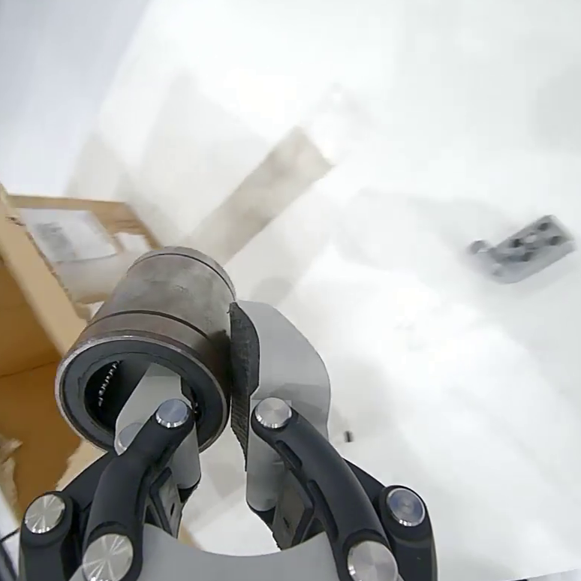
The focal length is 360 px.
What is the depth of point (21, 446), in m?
0.456
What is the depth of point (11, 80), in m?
1.816
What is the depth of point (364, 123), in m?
0.253
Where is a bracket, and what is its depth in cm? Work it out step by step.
Location: (522, 249)
Edges: (516, 232), (531, 275)
Size in the image = sqrt((531 - 516)**2 + (275 - 232)**2) = 46 px
Physical size ~ 2.6 cm
Distance from the camera = focal length * physical size / size in the image = 360 * 2.6 / 46 = 20.3 cm
